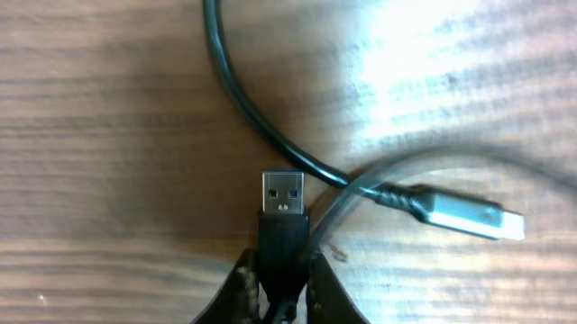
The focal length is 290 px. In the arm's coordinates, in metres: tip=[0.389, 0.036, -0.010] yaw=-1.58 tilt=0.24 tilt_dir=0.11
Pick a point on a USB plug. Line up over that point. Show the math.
USB plug: pixel (281, 195)
Going straight down, the gripper lands at: (286, 266)
Gap right in the picture ≈ -0.001 m
Gap up in the picture ≈ 0.025 m
Picture right, in the arm's axes = (cos(yaw), sin(yaw)) = (cos(-1.58), sin(-1.58)) = (-0.009, -1.000)
Picture up, in the arm's axes = (-sin(yaw), cos(yaw)) = (1.000, -0.009)
Move = gap right × picture right + gap up × picture up = -0.001 × (-0.009, -1.000) + 0.025 × (1.000, -0.009) = (0.025, 0.001) m
Goal = tip + move = (0.389, 0.036) + (0.025, 0.001) = (0.414, 0.037) m
Length of the move = √(0.025² + 0.001²) = 0.025 m
Lined up already (within 0.02 m)? 0.025 ≥ 0.02, so no
